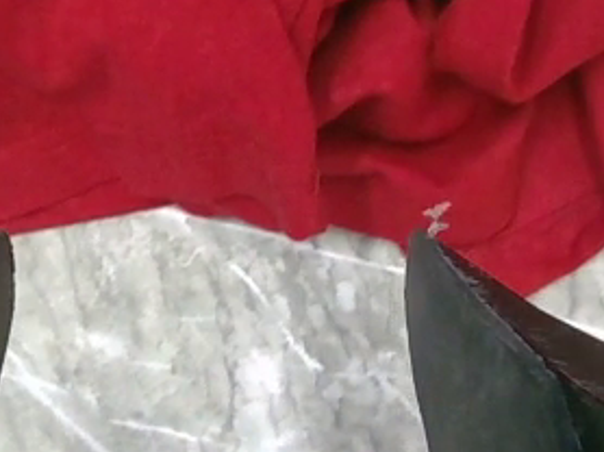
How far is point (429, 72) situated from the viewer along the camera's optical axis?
0.757 ft

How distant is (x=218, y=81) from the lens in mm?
218

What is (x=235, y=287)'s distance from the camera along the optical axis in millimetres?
289

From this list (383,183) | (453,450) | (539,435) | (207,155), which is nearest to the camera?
(539,435)

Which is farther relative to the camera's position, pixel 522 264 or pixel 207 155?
pixel 522 264

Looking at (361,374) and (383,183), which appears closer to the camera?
(383,183)

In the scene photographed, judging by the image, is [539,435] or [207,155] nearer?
[539,435]

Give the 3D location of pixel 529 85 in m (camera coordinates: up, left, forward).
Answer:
(0.038, -0.060, 0.231)

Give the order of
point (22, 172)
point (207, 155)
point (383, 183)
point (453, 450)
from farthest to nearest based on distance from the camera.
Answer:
point (22, 172) > point (383, 183) > point (207, 155) > point (453, 450)

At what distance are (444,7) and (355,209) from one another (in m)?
0.07

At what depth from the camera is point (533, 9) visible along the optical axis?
0.23 metres

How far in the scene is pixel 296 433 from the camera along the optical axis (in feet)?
0.97

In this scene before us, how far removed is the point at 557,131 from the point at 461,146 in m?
0.03

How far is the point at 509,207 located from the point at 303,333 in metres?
0.08

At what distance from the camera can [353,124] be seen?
0.808 feet

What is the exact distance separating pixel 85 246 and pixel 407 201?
0.11 meters

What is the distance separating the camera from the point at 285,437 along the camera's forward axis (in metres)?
0.30

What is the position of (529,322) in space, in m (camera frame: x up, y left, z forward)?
(-0.011, -0.027, 0.106)

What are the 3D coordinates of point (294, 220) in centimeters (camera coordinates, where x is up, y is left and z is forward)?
(0.2, 0.2, 23.8)

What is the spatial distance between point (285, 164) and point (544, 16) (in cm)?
7.9

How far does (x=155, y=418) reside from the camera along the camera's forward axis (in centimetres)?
29.9

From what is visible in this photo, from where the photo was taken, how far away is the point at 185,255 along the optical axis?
0.29m

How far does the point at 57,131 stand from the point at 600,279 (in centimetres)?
17.9
